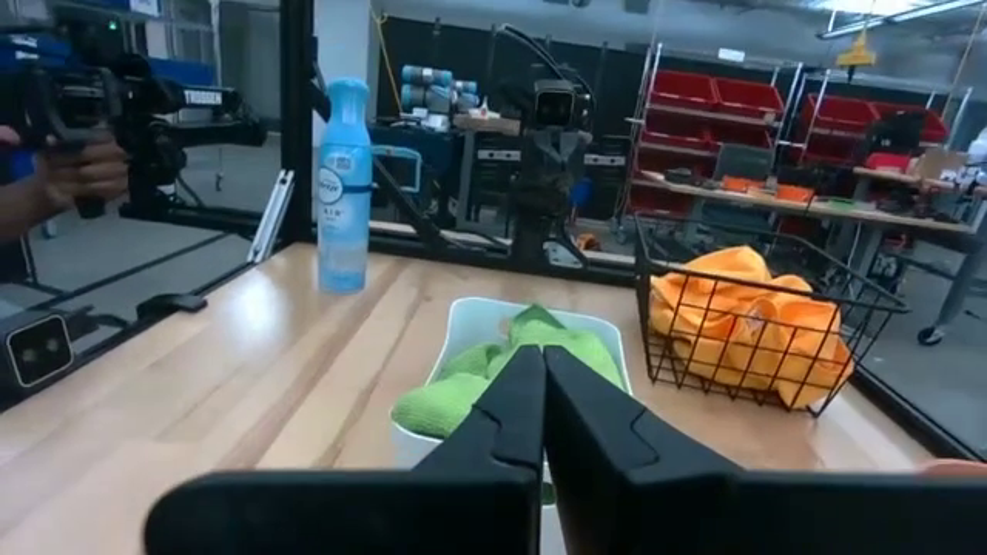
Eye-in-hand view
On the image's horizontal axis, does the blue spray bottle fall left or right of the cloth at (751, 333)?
left

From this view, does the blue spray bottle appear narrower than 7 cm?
yes

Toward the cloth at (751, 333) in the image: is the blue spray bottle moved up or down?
down

